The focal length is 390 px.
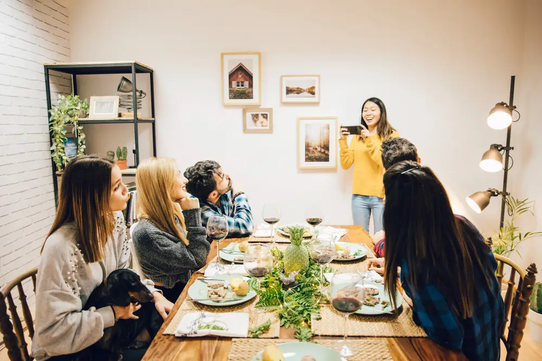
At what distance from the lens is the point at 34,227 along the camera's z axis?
308 centimetres

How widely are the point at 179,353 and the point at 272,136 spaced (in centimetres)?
269

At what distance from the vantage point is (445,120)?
3.49 meters

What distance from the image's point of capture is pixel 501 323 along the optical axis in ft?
4.40

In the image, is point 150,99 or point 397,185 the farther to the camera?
point 150,99

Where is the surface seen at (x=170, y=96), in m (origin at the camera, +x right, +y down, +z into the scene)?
(-0.92, -0.77, 3.59)

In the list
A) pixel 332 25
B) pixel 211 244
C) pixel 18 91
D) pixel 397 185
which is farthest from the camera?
pixel 332 25

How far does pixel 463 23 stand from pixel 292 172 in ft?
6.43

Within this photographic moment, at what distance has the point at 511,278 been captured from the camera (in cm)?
150

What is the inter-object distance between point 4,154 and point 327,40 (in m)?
2.68

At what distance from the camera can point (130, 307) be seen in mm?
1392

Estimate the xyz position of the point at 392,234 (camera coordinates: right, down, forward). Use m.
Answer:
(0.36, 0.16, 1.16)

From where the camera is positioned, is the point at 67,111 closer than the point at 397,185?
No

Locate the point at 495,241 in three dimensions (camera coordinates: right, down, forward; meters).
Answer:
(1.76, 0.48, 3.08)

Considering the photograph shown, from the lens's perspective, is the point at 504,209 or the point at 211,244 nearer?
the point at 211,244

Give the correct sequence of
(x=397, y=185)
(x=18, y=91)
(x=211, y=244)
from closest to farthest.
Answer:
(x=397, y=185), (x=211, y=244), (x=18, y=91)

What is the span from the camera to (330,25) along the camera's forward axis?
135 inches

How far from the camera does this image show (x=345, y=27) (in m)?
3.43

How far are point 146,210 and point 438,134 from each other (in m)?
2.74

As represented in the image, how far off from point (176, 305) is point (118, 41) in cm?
295

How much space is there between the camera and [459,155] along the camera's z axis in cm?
351

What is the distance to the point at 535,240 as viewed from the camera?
313 cm

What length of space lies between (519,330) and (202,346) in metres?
1.06
